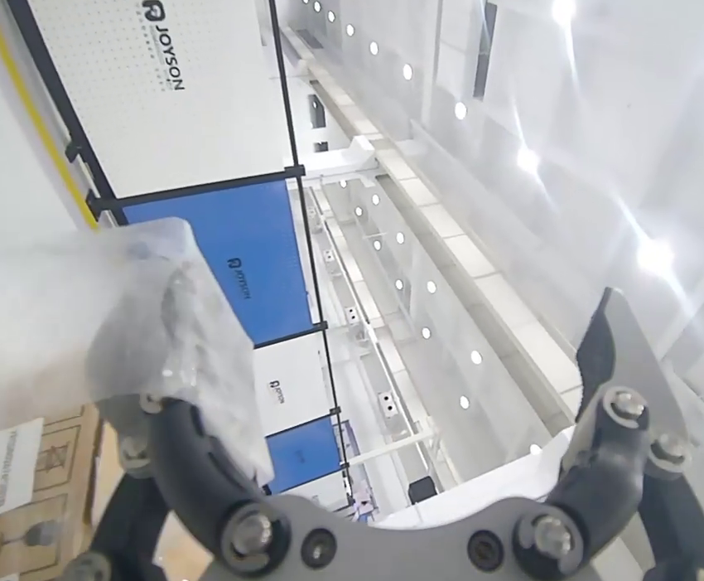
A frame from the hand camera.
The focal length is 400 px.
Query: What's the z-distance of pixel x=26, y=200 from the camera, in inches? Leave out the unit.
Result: 64.2
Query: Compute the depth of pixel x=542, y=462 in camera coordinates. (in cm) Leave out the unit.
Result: 469.6
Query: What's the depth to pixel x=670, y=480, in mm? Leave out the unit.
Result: 71
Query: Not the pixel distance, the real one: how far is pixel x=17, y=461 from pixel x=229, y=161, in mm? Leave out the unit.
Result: 2283
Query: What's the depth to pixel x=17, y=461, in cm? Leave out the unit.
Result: 22.0
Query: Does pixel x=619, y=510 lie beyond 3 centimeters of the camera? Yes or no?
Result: yes
